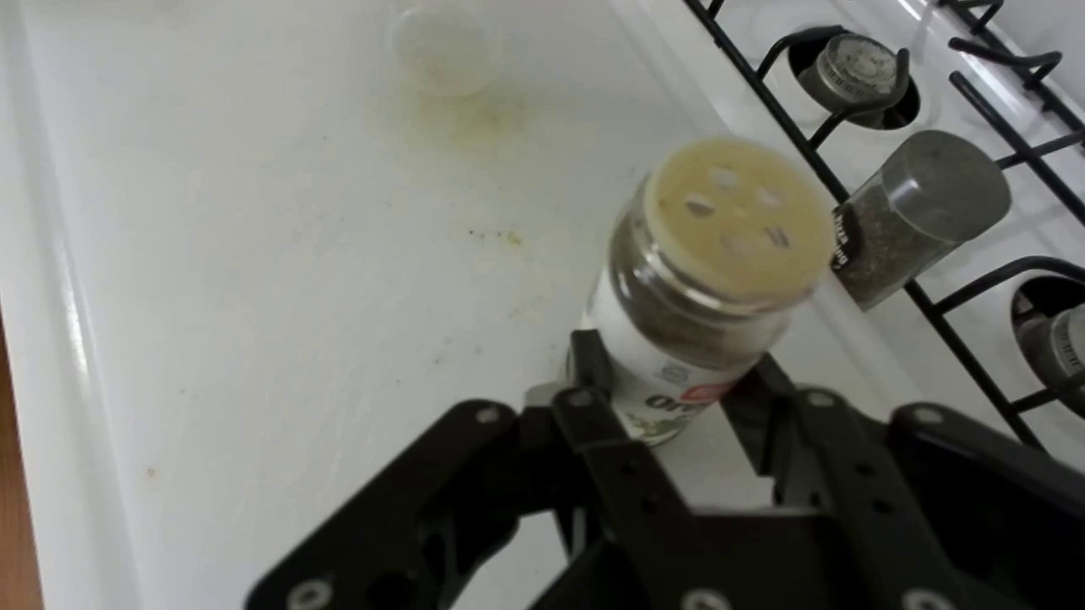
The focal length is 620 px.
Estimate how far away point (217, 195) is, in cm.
22.1
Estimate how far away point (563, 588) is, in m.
0.083
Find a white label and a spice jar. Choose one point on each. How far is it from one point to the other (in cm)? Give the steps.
White label: pixel (664, 388), depth ≈ 14.1 cm
Spice jar: pixel (721, 242), depth ≈ 11.7 cm
Offset across the image ≈ 3.1 cm
Depth offset = 14.1 - 11.7 = 2.4 cm
Distance = sqrt(offset across the image^2 + depth offset^2) = sqrt(3.1^2 + 2.4^2) = 3.9 cm
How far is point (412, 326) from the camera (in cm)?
21.2
